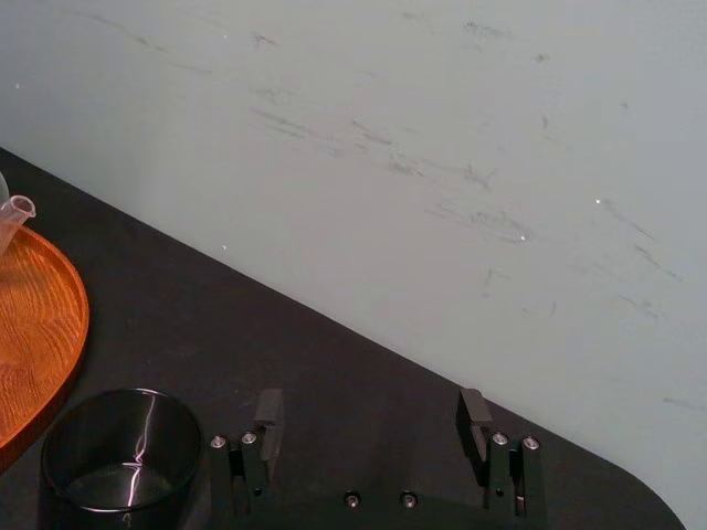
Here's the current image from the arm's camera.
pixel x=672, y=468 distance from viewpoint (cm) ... 40.3
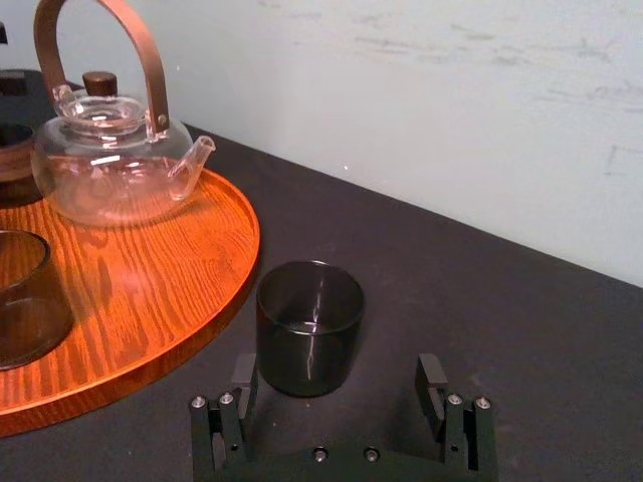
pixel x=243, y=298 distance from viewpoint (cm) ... 30.1
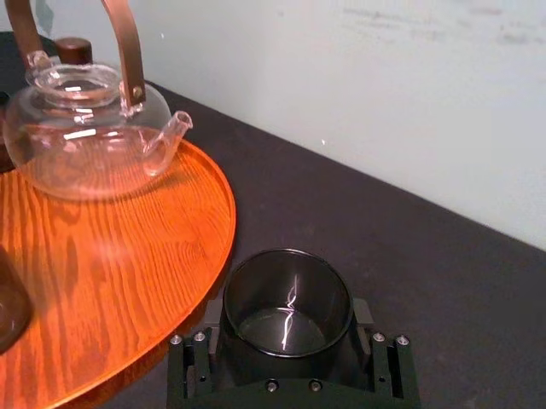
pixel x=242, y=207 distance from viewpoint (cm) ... 32.4
